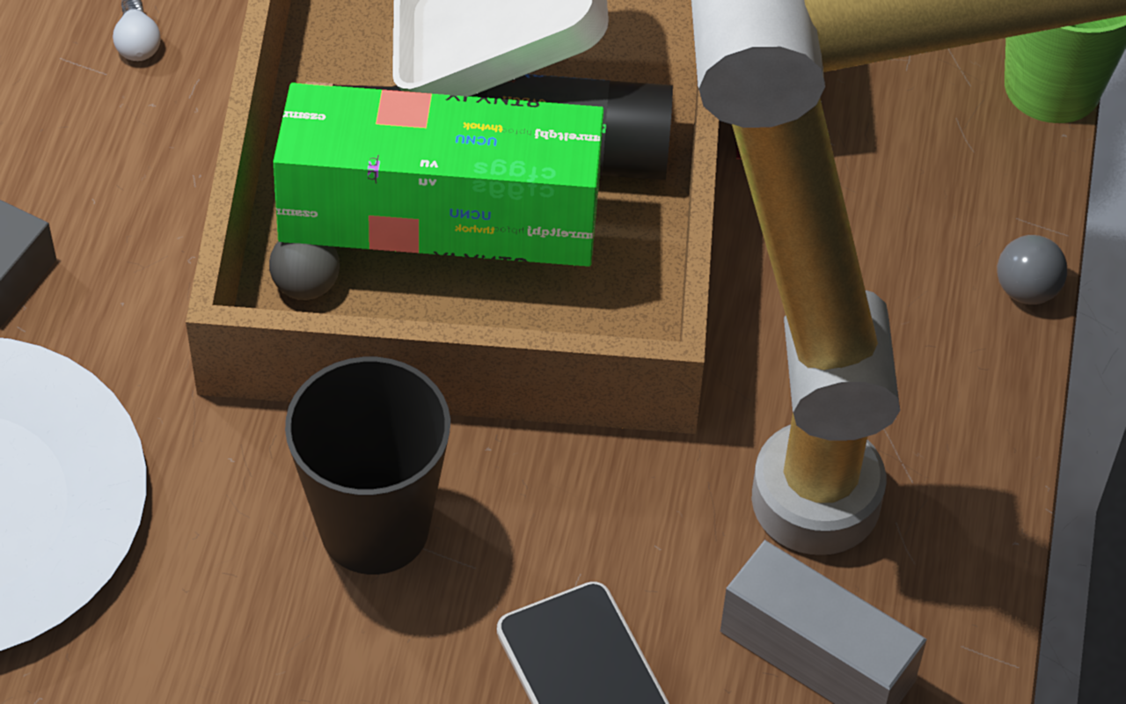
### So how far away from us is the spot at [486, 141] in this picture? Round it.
about 1.6m

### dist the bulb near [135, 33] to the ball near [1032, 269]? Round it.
about 0.6m

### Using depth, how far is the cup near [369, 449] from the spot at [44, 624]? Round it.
about 0.2m

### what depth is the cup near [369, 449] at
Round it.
about 1.6m

